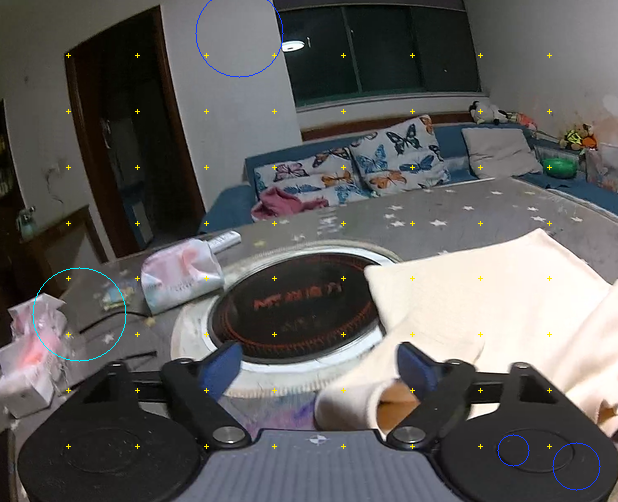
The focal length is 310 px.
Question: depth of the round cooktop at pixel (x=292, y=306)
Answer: 1.2 ft or so.

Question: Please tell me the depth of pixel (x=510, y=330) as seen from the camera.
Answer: Looks like 0.8 ft.

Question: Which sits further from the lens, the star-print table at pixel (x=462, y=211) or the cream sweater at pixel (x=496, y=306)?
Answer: The farther one is the star-print table.

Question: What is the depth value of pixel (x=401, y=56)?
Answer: I'd say 8.1 ft.

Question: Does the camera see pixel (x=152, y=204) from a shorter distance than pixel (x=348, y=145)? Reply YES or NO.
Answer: NO

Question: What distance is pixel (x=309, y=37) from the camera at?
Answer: I'd estimate 7.6 ft.

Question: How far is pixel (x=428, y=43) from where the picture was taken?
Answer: Maybe 7.9 ft.

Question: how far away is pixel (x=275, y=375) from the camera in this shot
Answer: Depth: 0.9 ft.

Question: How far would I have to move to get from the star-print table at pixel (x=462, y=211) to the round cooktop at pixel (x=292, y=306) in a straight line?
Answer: 1.2 ft or so.

